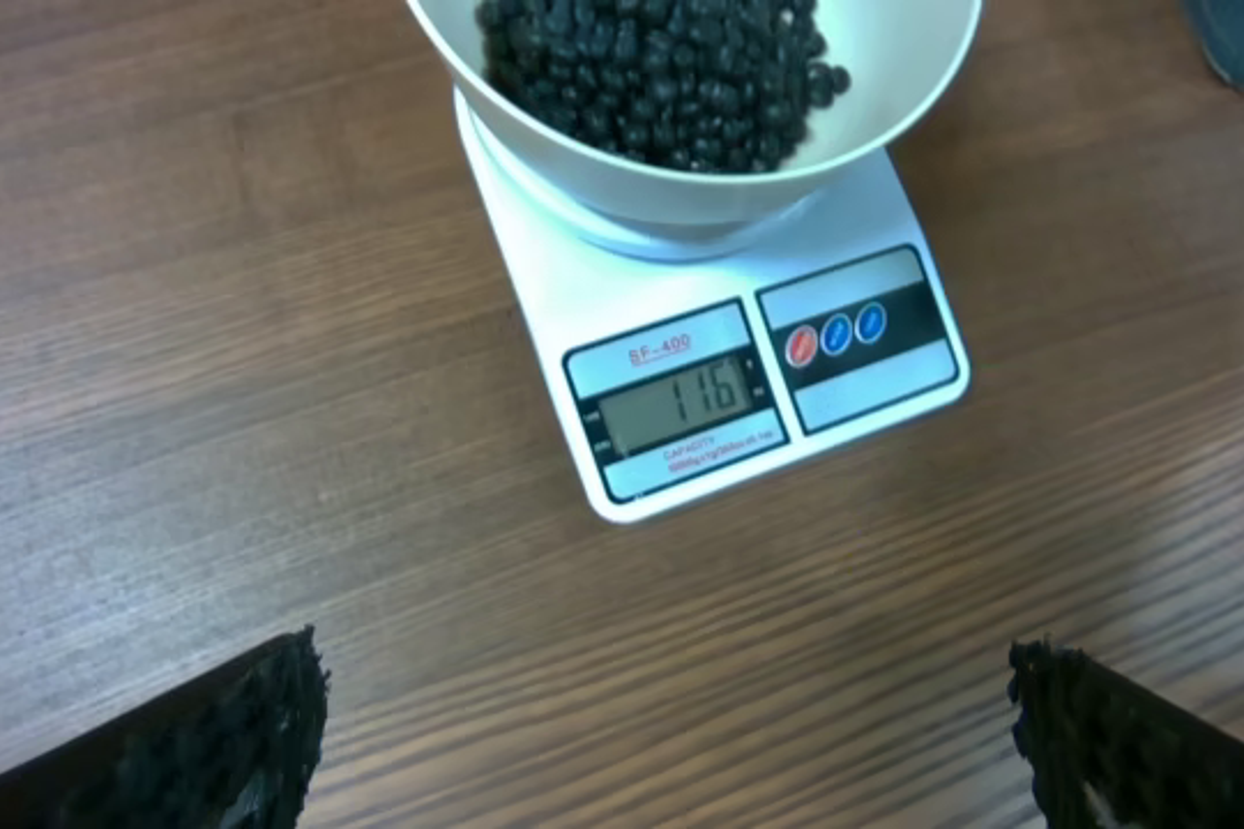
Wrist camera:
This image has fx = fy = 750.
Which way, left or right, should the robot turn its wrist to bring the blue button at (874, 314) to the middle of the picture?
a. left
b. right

b

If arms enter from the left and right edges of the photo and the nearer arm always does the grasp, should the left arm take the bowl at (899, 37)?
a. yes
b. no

b

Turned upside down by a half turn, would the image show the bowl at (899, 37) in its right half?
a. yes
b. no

b

